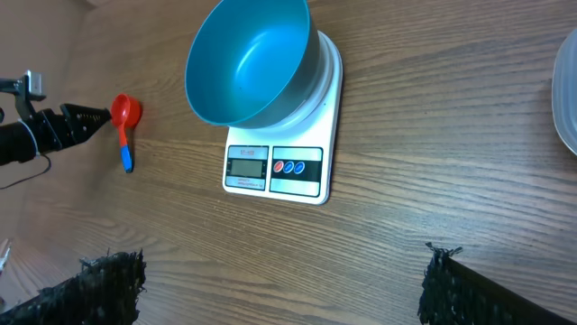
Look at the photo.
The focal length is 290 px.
I want the depth gap: how far behind the surface at (101, 274) is the surface at (58, 213)? (Unit: inches)
=> 23.1 in
Estimate the camera's range to the surface at (395, 193). (Unit: inches)
=> 11.5 in
What is the distance between the camera and the surface at (234, 216)? (Unit: inches)
=> 15.4 in
Is the surface at (301, 31) farther from the camera than the surface at (18, 83)? (Y/N)
=> N
Find the depth of the surface at (380, 290). (Unit: inches)
=> 11.0 in
The surface at (301, 31) to the surface at (234, 216), how far? (Unit: inches)
=> 9.7 in
